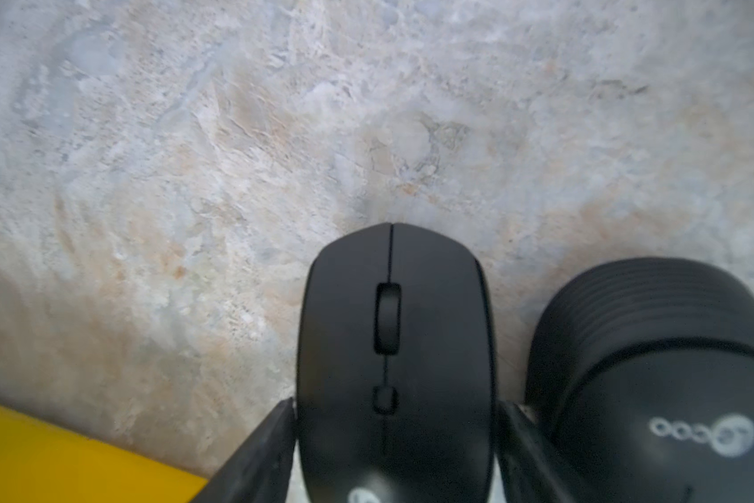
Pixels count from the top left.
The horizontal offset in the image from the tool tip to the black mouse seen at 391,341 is 0.5 cm left.
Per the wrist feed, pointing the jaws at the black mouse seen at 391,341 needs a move up.
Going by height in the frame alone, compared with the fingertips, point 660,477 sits lower.
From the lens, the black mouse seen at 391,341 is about 8.0 cm away.
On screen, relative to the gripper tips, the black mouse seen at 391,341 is higher.
